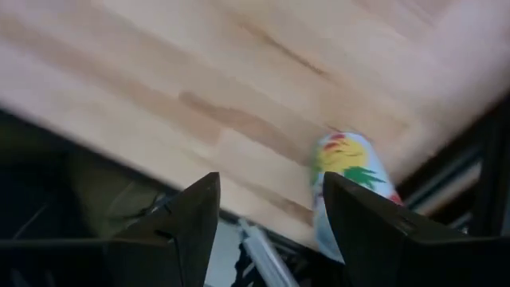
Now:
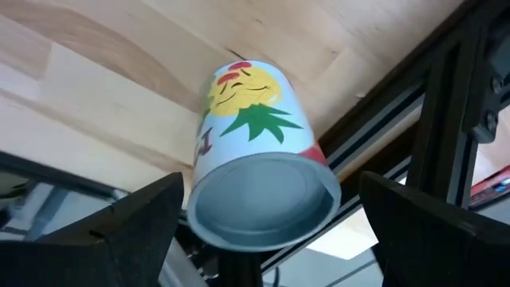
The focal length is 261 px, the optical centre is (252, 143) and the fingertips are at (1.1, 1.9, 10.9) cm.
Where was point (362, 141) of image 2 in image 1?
[432, 190]
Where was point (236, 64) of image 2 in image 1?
[334, 135]
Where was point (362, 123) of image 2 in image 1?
[431, 176]
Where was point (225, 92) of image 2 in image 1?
[330, 156]
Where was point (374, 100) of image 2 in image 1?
[441, 158]
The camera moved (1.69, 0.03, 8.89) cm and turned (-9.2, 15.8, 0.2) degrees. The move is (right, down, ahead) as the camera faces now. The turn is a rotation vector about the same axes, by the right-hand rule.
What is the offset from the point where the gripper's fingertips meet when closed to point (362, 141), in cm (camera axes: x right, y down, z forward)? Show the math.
Match in image 1: (432, 190)
Lens distortion: small, but the shift is too small to rely on once the turn is undone
Estimated depth ≈ 17.7 cm
Right of the camera = (x - centre x) · depth / focal length = (362 - 252) · 17.7 / 261 = 7.5 cm
Down from the camera = (y - centre y) · depth / focal length = (141 - 143) · 17.7 / 261 = -0.1 cm
From the fingertips = (right, down, depth) - fingertips = (7.5, -0.1, 17.7) - (1.1, 1.9, 10.9) = (6.4, -2.0, 6.8) cm
Would closing now pinch that exact spot? no
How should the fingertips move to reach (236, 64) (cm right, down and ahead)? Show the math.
Match in image 1: (334, 135)
Lens distortion: small
Without the rotation = (334, 135) rotated by (9.2, -15.8, -0.2) degrees = (260, 93)
Parallax in y = 93 - 64 = 29 px
Pixels from centre = 93 - 143 = -50 px
Depth = (focal length · move down - pixels from centre · move ahead) / parallax = (261 · 0.03 - (-50) · 8.89) / 29 = (7.83 - (-444.5)) / 29 = 452.33 / 29 = 15.6 cm
Right of the camera = (x - centre x) · depth / focal length = (236 - 252) · 15.6 / 261 = -1.0 cm
Down from the camera = (y - centre y) · depth / focal length = (64 - 143) · 15.6 / 261 = -4.7 cm
From the fingertips = (right, down, depth) - fingertips = (-1.0, -4.7, 15.6) - (1.1, 1.9, 10.9) = (-2.1, -6.6, 4.7) cm
Would closing now pinch that exact spot? no
